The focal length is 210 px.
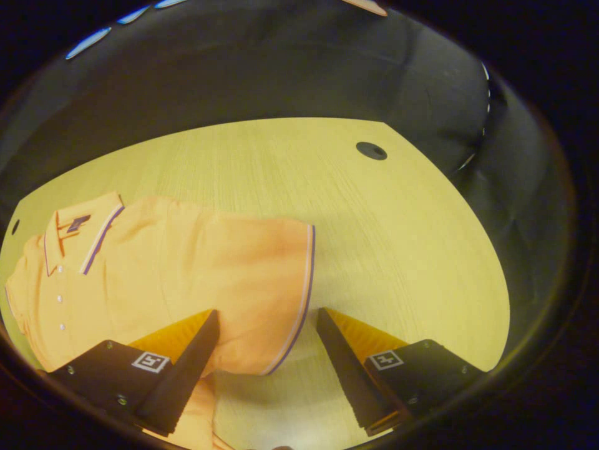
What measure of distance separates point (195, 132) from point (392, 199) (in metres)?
0.379

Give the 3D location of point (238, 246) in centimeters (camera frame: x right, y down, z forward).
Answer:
(-5.4, 2.2, 17.3)

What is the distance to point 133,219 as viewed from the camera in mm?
176

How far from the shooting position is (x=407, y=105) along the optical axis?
358mm

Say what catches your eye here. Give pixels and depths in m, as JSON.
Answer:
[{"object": "table", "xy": [367, 219], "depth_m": 0.207}]

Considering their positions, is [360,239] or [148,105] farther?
[148,105]

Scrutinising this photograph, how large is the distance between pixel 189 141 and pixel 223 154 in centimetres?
10.5

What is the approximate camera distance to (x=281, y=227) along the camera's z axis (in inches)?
7.49

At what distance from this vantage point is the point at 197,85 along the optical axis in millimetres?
264

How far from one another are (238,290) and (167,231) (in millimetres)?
106

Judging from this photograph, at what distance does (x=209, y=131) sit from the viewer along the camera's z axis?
12.80 inches

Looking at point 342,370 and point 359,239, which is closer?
point 342,370

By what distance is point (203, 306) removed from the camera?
133mm

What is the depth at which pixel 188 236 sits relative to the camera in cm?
17.3

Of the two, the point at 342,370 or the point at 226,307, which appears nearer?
the point at 342,370

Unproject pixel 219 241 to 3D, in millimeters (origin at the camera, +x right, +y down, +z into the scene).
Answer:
(-73, 17, 173)

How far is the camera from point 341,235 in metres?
0.190

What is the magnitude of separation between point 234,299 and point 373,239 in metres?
0.143
